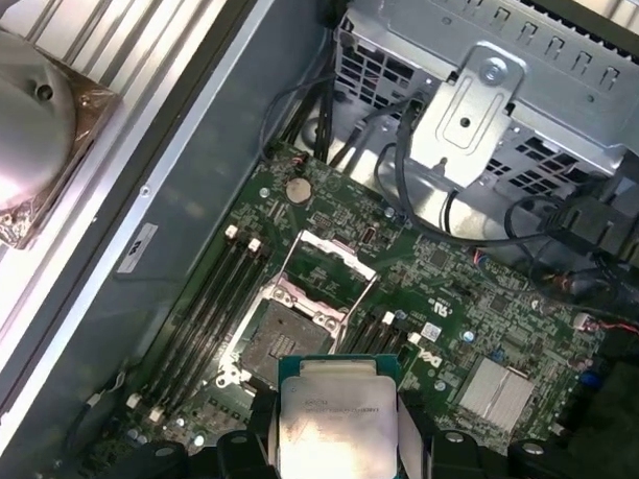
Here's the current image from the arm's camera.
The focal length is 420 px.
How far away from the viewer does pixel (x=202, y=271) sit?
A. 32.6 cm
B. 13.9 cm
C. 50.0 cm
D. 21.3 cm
A. 32.6 cm
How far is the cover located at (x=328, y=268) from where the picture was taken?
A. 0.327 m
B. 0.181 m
A. 0.327 m
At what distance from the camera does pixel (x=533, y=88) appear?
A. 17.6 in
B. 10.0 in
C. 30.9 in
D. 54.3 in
B. 10.0 in
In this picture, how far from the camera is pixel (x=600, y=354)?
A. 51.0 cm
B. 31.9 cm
B. 31.9 cm
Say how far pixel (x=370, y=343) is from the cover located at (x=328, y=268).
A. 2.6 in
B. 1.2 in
A. 2.6 in
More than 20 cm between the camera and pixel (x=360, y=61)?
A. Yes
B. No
A. Yes
